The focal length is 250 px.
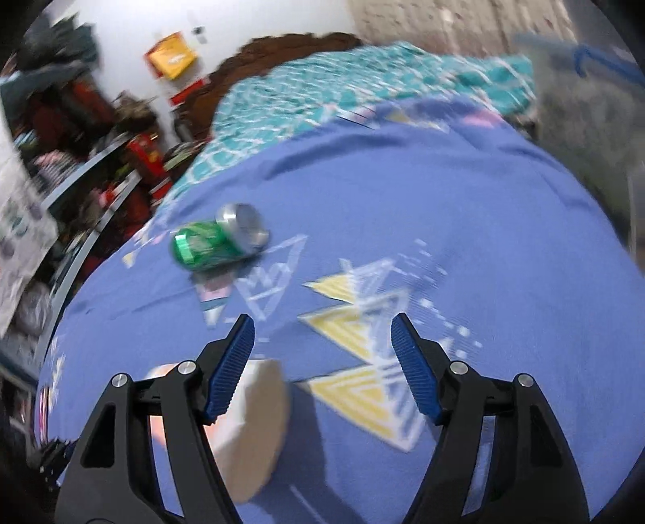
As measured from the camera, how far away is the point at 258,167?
1.332 ft

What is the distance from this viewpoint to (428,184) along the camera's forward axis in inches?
9.35

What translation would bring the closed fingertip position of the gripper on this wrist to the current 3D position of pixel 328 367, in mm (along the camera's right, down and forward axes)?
(3, 31, 15)

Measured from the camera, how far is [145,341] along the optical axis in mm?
215

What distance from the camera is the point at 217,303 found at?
220 millimetres

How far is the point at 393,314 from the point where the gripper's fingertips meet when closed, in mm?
52

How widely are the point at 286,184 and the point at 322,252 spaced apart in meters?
0.174

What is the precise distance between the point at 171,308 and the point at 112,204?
1.585 metres

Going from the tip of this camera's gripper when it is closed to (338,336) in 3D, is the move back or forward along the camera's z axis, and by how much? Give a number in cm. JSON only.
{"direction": "forward", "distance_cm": 2.8}

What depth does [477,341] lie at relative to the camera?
0.121 meters

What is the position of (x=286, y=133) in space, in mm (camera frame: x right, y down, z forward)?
(-99, -347, 619)

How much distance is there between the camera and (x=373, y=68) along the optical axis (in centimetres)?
114.8

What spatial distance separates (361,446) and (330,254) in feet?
0.504

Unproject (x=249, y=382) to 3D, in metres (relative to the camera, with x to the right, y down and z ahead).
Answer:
(-0.037, 0.062, 0.110)

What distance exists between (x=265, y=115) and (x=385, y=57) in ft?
2.665

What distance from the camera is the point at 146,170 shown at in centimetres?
153.6

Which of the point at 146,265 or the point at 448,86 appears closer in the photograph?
the point at 146,265

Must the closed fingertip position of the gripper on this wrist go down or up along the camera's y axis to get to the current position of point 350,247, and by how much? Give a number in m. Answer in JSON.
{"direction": "up", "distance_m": 0.047}

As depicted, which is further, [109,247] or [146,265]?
[109,247]

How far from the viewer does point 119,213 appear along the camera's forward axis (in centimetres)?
127.8

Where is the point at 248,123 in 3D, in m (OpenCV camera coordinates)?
(-0.367, -0.674, 1.063)

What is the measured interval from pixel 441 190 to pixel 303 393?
218mm

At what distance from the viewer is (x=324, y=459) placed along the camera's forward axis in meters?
0.103

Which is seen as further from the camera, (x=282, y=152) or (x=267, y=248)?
(x=282, y=152)

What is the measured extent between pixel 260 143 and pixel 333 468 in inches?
31.84

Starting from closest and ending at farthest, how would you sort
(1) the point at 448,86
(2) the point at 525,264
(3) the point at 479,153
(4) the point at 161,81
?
(2) the point at 525,264 < (3) the point at 479,153 < (1) the point at 448,86 < (4) the point at 161,81

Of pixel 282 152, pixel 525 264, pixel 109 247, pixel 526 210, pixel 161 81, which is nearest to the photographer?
pixel 525 264
